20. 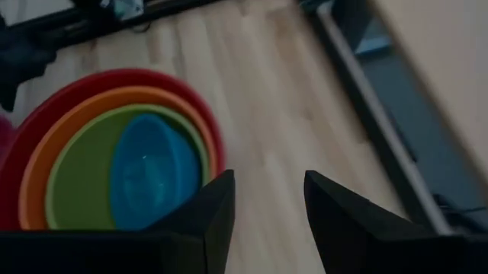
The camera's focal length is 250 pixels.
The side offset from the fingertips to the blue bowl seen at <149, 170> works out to 13.3 cm to the left.
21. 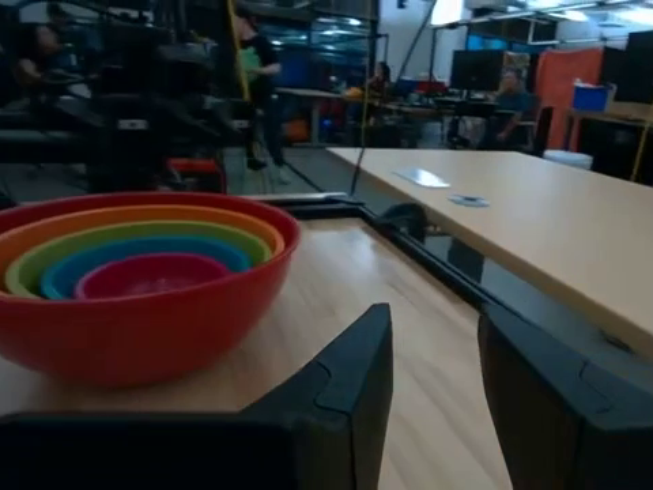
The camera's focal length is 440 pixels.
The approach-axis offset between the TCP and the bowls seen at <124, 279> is 26.8 cm.
